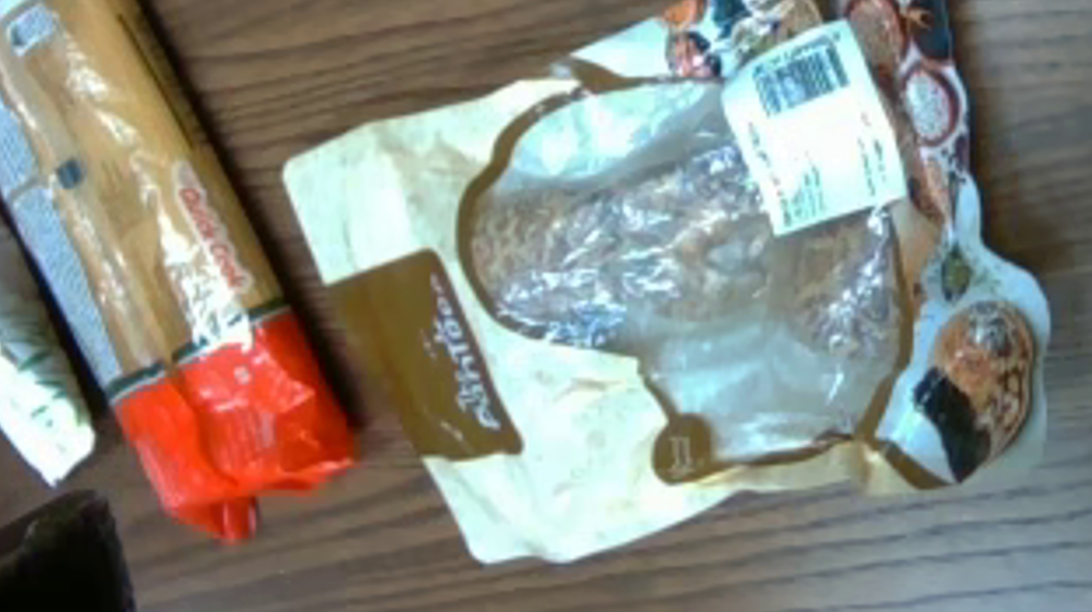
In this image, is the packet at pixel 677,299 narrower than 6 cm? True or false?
False
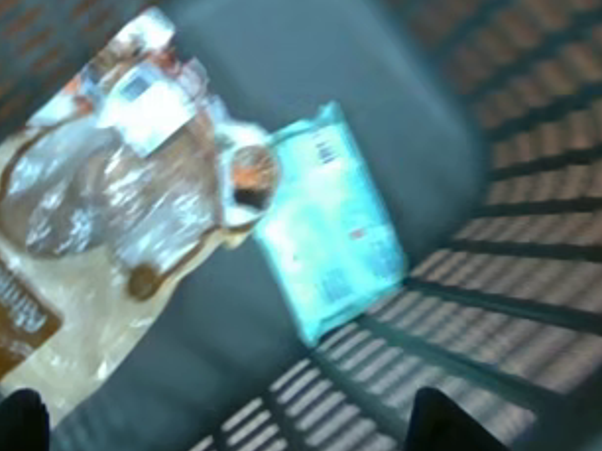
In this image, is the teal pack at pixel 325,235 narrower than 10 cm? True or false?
True
